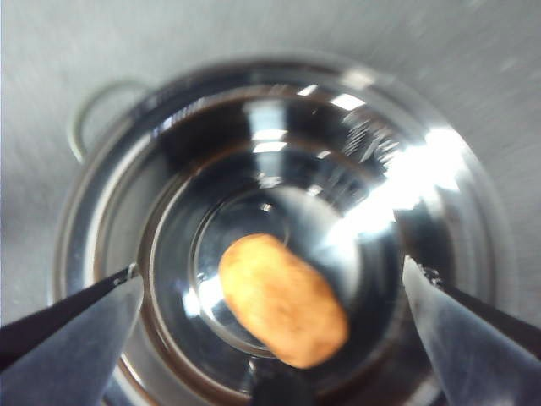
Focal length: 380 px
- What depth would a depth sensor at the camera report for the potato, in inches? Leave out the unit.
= 8.8
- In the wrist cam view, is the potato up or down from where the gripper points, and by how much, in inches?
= 2.3 down
